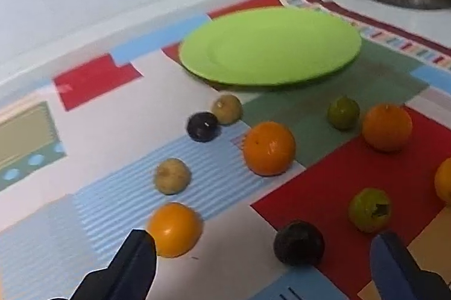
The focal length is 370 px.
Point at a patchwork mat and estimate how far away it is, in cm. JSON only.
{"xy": [26, 273], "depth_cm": 22.3}
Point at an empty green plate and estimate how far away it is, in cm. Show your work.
Location: (269, 44)
Edge pixels: (178, 53), (362, 40)
Apparent size = √((362 - 178)² + (53 - 40)²) = 184 px
Real size ≈ 22.2 cm
Distance from the camera = focal length · real size / apparent size = 370 · 22.2 / 184 = 44.6 cm
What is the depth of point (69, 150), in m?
0.336
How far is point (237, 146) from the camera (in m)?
0.319
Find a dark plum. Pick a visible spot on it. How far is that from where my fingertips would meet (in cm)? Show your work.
Where the fingertips would meet: at (262, 235), depth ≈ 13.1 cm
Dark plum: at (299, 241), depth ≈ 21.2 cm
Ahead = object depth - fingertip depth = 21.2 - 13.1 = 8.1 cm
Right of the fingertips ≈ 2.1 cm
Down from the fingertips ≈ 2.5 cm
Total distance = √(ahead² + right² + down²) = √(8.1² + 2.1² + 2.5²) = 8.7 cm
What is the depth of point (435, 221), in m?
0.236
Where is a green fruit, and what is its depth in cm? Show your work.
Location: (370, 210)
Edge pixels: (370, 188), (370, 234)
Apparent size = 234 - 188 = 46 px
Real size ≈ 3.0 cm
Distance from the camera = focal length · real size / apparent size = 370 · 3.0 / 46 = 24.1 cm
